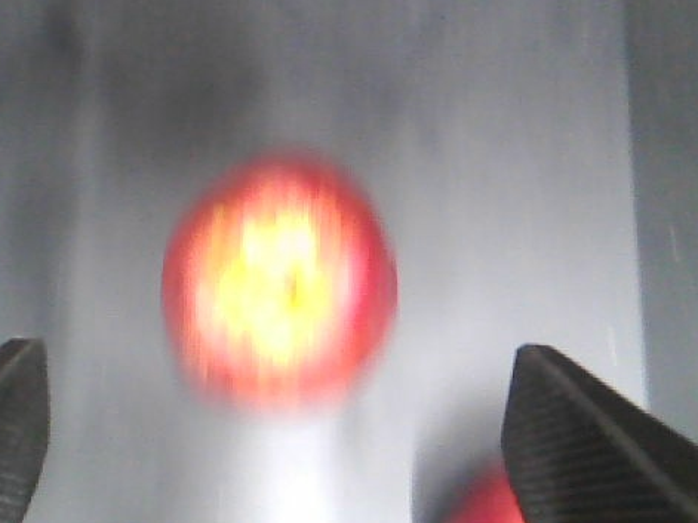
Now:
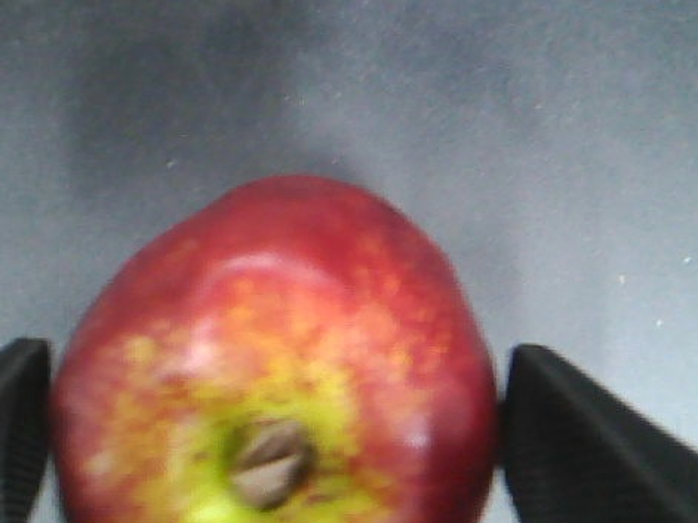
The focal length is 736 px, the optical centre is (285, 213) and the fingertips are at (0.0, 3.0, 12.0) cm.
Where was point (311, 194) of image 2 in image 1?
[291, 162]
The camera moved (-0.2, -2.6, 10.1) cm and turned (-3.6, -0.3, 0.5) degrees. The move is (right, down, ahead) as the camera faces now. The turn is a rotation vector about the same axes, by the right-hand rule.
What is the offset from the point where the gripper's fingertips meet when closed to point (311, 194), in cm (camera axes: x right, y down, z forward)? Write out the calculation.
Match in image 1: (291, 162)
Lens distortion: small
With the camera's turn undone = (291, 162) rotated by (3.6, 0.3, -0.5) degrees = (294, 115)
Shift in y = 115 − 194 = -79 px
Pixels from centre = 115 − 213 = -98 px
Depth = (focal length × move down − pixels from centre × move ahead) / shift = (736 × (-2.6) − (-98) × 10.1) / (-79) = (-1913.6 − (-989.8)) / (-79) = -923.8 / (-79) = 11.7 cm
Right of the camera = (x − centre x) × depth / focal length = (311 − 285) × 11.7 / 736 = 0.4 cm
Down from the camera = (y − centre y) × depth / focal length = (194 − 213) × 11.7 / 736 = -0.3 cm
Offset = (right, down, depth) − fingertips = (0.4, -0.3, 11.7) − (0.0, 3.0, 12.0) = (0.4, -3.3, -0.3) cm
Between the fingers? no
